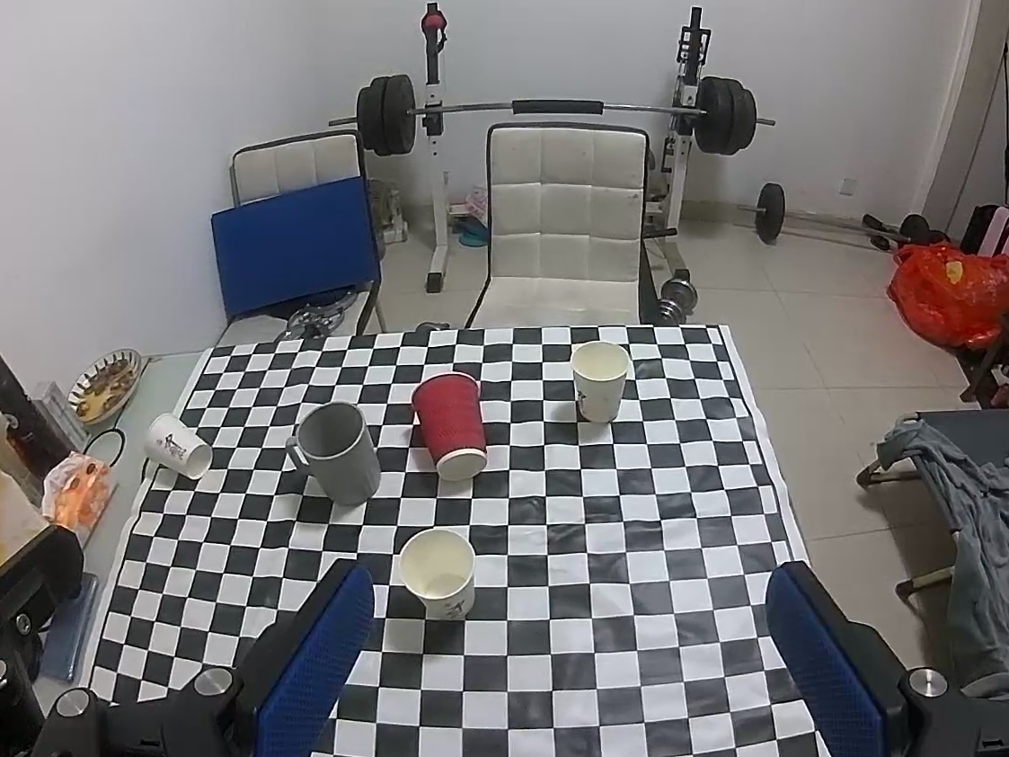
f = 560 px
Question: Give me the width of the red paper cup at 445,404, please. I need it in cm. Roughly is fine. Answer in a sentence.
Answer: Side to side, the width of the red paper cup at 445,404 is about 7 cm.

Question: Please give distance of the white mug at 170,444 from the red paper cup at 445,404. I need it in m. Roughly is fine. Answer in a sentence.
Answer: The distance separating the white mug at 170,444 and the red paper cup at 445,404 is roughly 0.40 m.

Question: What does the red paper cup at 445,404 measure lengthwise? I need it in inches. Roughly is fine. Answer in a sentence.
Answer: The estimated length of the red paper cup at 445,404 is 5 in.

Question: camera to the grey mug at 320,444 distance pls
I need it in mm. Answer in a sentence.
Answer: The camera sees the grey mug at 320,444 at a depth of 621 mm.

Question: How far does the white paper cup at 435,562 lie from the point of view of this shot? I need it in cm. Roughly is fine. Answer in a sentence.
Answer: The distance from the camera to the white paper cup at 435,562 is 52 cm.

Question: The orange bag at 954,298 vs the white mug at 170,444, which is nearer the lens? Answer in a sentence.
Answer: Between the orange bag at 954,298 and the white mug at 170,444, the one closer to the camera is the white mug.

